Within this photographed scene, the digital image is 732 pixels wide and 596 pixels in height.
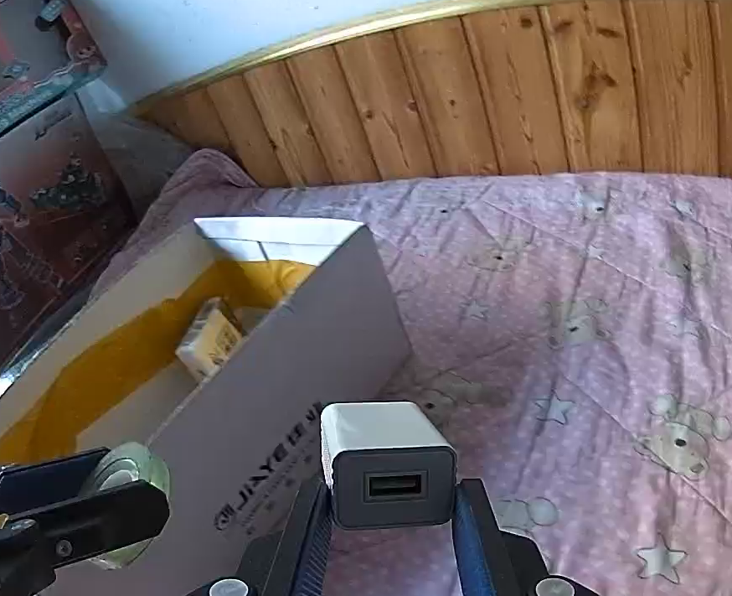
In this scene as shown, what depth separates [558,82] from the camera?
513 mm

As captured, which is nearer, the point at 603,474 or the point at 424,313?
the point at 603,474

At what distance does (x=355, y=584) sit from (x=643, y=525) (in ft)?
0.55

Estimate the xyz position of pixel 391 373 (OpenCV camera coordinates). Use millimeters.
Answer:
(20, 58, 392)

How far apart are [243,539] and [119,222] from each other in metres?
0.85

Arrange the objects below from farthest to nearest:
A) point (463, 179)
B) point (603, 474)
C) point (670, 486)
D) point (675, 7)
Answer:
1. point (463, 179)
2. point (675, 7)
3. point (603, 474)
4. point (670, 486)

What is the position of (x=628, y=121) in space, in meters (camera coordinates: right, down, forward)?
(0.285, -0.204, 0.494)

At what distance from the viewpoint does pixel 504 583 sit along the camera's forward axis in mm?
70

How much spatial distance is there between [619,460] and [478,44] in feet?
1.54

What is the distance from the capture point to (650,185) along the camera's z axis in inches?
19.16

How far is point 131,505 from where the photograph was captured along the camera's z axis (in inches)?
5.36

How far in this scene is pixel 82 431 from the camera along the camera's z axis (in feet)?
1.35

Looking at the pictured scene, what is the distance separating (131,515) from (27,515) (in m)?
0.03

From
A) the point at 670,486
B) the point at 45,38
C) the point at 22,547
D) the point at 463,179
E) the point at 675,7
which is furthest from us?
the point at 45,38

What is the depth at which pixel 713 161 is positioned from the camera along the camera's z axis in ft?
1.51

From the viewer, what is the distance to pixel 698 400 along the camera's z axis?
279 mm

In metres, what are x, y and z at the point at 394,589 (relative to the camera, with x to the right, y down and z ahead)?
(0.014, 0.160, 0.252)

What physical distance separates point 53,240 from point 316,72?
56.7 centimetres

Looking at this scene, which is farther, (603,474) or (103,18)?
(103,18)

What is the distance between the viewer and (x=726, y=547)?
197mm

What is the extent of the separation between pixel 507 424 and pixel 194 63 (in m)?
0.76

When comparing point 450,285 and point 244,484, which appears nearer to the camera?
point 244,484

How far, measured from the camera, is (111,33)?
0.81 meters
